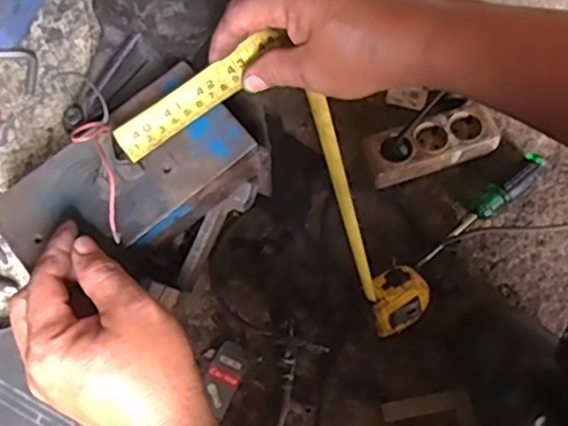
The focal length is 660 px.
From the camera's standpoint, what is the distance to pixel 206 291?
2.498ft

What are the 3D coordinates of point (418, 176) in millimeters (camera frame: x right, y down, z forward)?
(160, -43, 780)

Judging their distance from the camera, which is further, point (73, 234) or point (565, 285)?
point (565, 285)

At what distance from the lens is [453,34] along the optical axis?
0.354 metres

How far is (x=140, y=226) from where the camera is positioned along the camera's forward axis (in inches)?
16.55

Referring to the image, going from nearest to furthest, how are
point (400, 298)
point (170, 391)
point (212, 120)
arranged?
1. point (170, 391)
2. point (212, 120)
3. point (400, 298)

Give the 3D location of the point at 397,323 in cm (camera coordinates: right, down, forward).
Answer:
(12.2, 11.9, 70.6)

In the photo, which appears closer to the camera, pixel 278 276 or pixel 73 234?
pixel 73 234

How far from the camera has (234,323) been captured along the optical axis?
74.7cm

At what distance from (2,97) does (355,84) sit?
0.279m

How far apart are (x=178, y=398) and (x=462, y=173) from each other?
552mm

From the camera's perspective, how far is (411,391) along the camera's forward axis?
72.6 centimetres

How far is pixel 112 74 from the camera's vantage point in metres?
0.480

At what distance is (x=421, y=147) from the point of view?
0.777 m

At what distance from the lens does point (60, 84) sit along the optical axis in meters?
0.505

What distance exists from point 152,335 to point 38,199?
0.133 metres

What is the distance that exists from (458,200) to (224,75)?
17.33 inches

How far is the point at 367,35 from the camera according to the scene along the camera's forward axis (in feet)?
1.215

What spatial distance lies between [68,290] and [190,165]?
111 millimetres

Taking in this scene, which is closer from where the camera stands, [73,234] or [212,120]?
[73,234]

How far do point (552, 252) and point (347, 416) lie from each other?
0.999ft

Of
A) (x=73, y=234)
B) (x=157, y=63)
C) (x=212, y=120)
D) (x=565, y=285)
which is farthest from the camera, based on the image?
(x=565, y=285)

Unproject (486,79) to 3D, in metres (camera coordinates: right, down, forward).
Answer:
(0.107, -0.071, 0.350)
